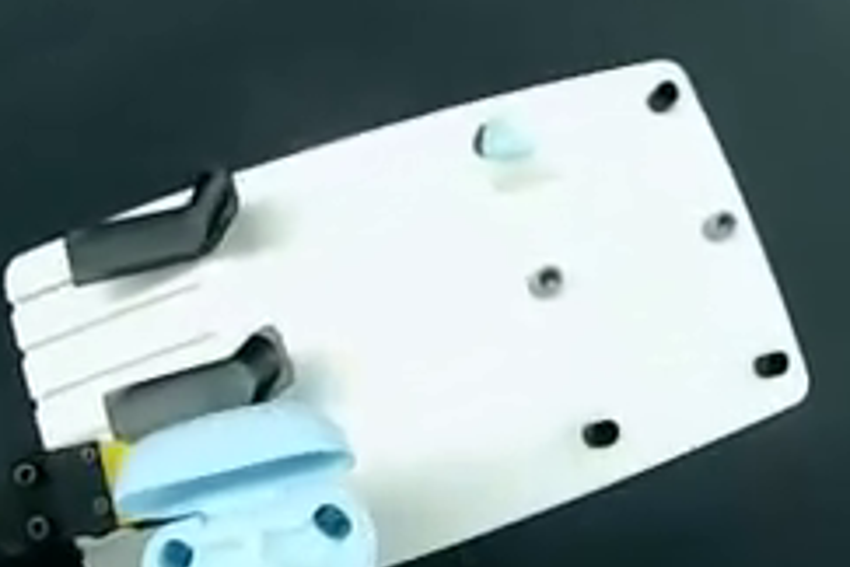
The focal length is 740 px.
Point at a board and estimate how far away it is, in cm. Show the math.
Location: (452, 302)
Edge pixels: (333, 143), (472, 536)
Size in pixels = sqrt((472 - 333)^2 + (536 - 143)^2) = 417 px
True size: about 15.9 cm
Distance = focal length * true size / size in pixels = 740 * 15.9 / 417 = 28.2 cm
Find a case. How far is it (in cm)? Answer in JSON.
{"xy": [246, 512], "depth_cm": 14.5}
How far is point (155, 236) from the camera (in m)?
0.244
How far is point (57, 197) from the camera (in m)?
0.272
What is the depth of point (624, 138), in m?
0.287
